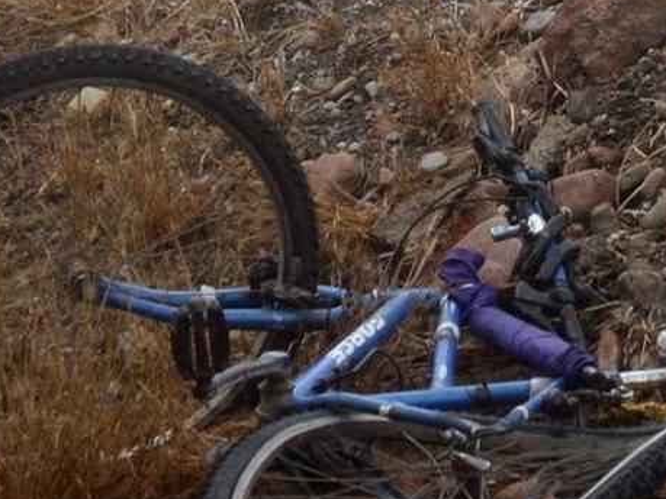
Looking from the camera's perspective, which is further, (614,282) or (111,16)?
(111,16)

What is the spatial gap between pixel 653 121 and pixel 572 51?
13.1 inches

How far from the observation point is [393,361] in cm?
415

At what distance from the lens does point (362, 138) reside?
17.5 feet

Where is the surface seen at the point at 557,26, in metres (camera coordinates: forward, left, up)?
(5.18, -0.53, 0.52)

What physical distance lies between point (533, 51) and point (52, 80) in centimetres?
149

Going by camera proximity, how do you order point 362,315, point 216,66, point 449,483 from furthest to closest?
point 216,66 > point 362,315 > point 449,483

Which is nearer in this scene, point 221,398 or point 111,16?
point 221,398

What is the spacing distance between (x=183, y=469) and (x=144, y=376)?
0.85ft

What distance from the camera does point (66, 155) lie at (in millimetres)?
4774

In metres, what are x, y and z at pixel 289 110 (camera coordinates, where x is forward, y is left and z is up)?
(5.54, 0.11, 0.35)

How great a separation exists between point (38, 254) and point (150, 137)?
452mm

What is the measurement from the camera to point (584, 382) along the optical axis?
3.87 meters

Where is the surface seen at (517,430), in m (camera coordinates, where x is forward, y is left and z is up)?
(3.70, -0.31, -0.31)

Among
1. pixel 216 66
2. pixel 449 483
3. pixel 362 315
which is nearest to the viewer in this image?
pixel 449 483

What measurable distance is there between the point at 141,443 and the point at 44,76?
758 mm

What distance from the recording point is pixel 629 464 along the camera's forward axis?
3420mm

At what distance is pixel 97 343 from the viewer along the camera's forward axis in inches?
156

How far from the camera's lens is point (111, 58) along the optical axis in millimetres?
4209

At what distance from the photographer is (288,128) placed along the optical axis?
18.0 feet

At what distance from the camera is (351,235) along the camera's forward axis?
492 centimetres

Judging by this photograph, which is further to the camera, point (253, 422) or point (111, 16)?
point (111, 16)

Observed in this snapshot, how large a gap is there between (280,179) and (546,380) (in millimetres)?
764
